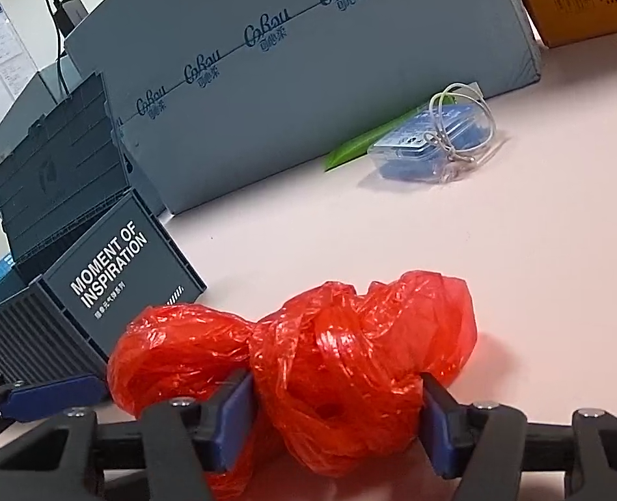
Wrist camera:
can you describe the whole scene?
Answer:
a crumpled, knotted red plastic bag sits between the two jaws of a gripper at the bottom of the view, above a pale pinkish table. to the left is an open dark crate-like box that says "moment of inspiration", and a big grey-blue box with "cohou"-like lettering stands at the back. near that box there's a small clear and blue package with a looped pale cord and something flat and green, and part of an orange-brown box shows in the top right corner.
camera to the crumpled red plastic bag seen at (327, 371) distance pls
Answer:
11.6 cm
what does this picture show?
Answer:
a robot gripper has its jaws around a crumpled red plastic bag over a pale tabletop, with boxes and a few small items behind it.
